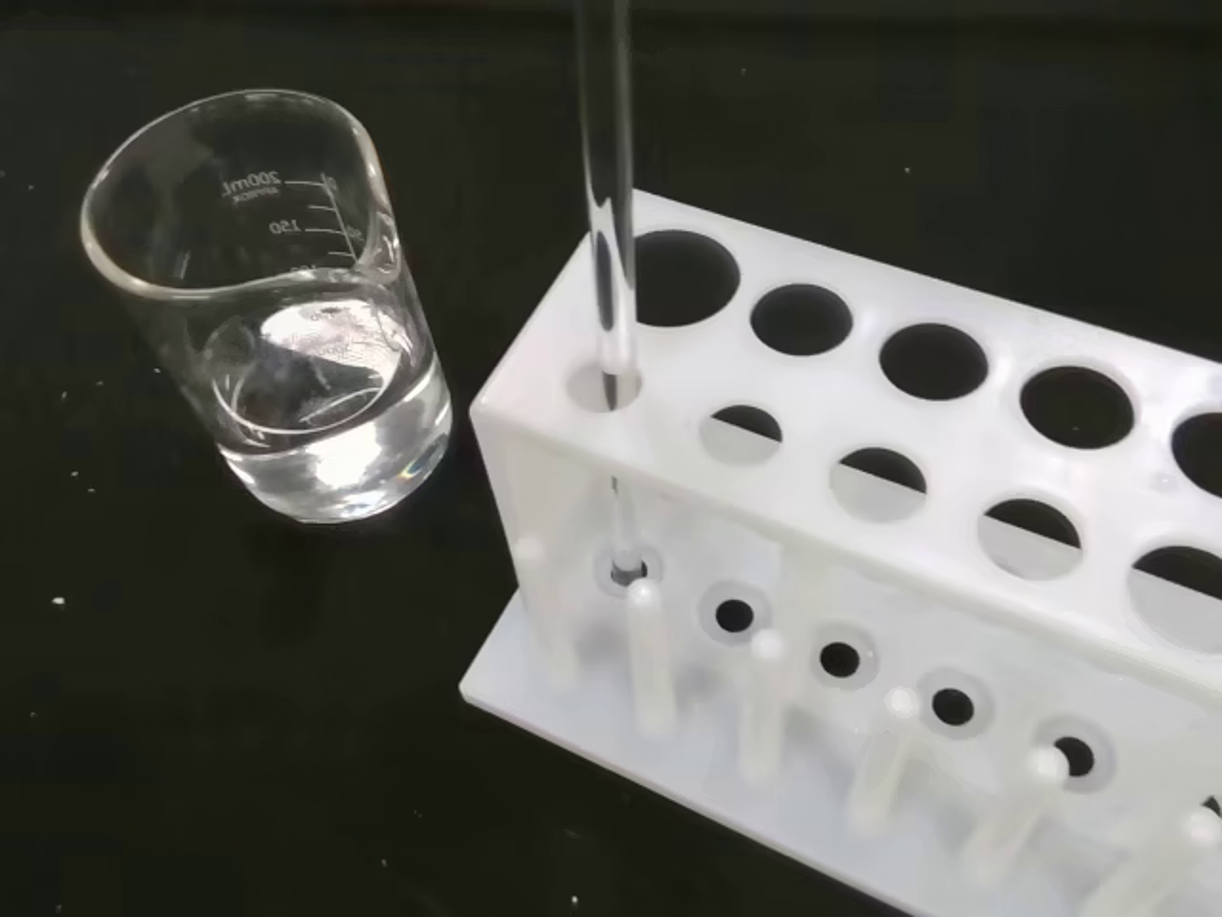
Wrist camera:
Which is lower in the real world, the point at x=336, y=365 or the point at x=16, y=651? the point at x=16, y=651
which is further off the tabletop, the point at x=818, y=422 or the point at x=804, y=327 the point at x=818, y=422
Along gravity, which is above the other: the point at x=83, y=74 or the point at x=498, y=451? the point at x=498, y=451
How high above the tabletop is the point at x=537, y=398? 8.8 centimeters
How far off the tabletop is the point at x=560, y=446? 8.6 centimeters
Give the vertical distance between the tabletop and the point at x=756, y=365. 8.9 centimeters
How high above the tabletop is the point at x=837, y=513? 8.9 centimeters
